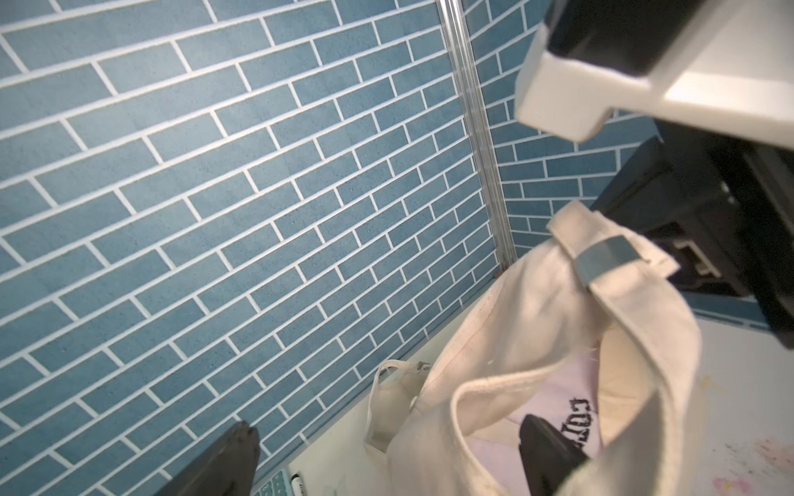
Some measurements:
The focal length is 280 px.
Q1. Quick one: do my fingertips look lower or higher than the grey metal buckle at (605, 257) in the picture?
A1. Lower

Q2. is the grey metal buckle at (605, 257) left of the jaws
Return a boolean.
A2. False

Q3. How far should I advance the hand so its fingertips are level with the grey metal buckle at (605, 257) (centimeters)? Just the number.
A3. 4.5

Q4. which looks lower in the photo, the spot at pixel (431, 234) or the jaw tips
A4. The jaw tips

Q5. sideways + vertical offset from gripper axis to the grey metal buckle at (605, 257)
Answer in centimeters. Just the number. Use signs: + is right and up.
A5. [9.3, 3.8]

